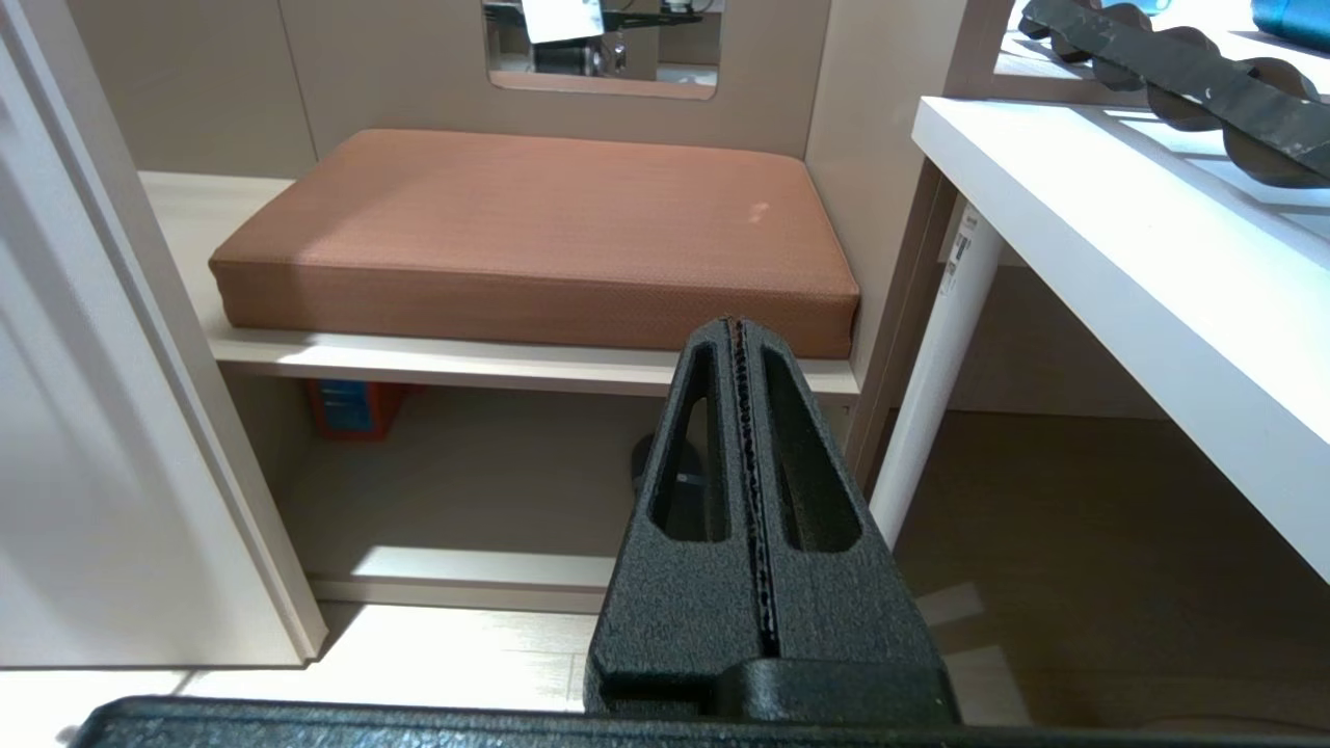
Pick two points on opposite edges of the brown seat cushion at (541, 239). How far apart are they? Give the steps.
Actual span: about 65.5 cm
Edges: (243, 224), (845, 256)
Span in pixels = sqrt((845 - 243)^2 + (256 - 224)^2) = 603 px
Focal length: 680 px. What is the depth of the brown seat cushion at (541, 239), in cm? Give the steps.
Distance from the camera = focal length * actual span / span in pixels = 680 * 65.5 / 603 = 73.9 cm
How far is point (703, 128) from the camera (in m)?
1.026
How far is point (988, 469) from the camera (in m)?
1.188
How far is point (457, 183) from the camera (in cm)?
85.0
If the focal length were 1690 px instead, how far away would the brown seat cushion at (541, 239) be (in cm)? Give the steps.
Distance from the camera = focal length * actual span / span in pixels = 1690 * 65.5 / 603 = 183.6 cm
